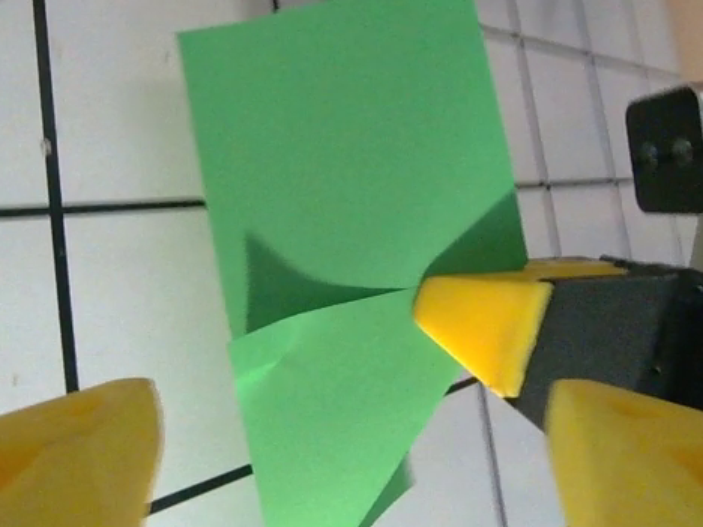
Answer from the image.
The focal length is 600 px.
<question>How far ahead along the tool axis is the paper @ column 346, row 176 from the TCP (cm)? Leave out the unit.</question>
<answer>9.9</answer>
